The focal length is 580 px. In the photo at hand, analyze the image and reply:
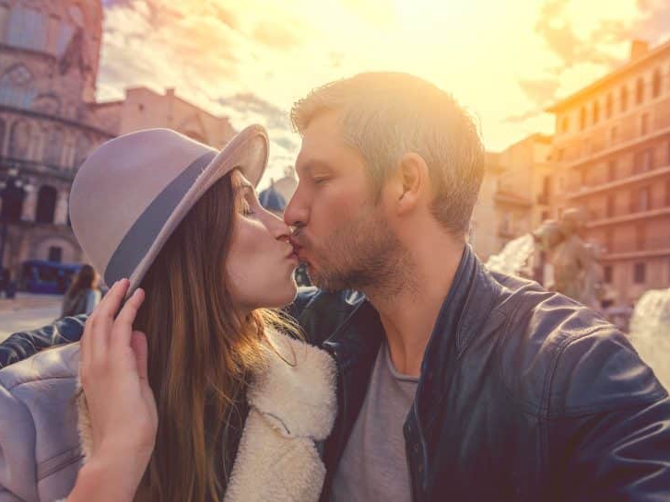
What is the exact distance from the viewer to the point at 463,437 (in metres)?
1.65

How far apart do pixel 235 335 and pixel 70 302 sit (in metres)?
8.07

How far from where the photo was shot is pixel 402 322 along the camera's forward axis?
83.0 inches

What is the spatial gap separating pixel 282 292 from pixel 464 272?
0.64 metres

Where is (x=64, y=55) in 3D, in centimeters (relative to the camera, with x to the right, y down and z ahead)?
(-2234, -1617, 4865)

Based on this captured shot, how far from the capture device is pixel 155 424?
5.14ft

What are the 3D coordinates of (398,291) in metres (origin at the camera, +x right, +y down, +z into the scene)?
(0.23, 0.15, 2.11)

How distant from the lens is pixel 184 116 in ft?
148

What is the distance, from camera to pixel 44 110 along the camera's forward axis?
154 ft

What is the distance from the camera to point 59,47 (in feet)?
161

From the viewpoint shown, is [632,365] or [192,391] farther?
[192,391]

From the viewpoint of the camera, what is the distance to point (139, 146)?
72.7 inches

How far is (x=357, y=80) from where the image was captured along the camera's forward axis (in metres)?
2.29

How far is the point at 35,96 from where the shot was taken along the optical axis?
46.9 metres

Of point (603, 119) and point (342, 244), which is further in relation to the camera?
point (603, 119)

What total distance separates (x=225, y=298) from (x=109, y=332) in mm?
433

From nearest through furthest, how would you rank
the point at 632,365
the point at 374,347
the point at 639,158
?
the point at 632,365 < the point at 374,347 < the point at 639,158

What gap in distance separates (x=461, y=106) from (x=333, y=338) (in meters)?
1.03

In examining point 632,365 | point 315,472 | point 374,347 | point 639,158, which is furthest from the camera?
point 639,158

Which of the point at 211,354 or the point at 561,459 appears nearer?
the point at 561,459

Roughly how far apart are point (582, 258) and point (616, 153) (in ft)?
127

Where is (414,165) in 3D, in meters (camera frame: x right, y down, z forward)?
(0.29, -0.31, 2.13)

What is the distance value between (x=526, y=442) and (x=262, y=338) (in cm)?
106
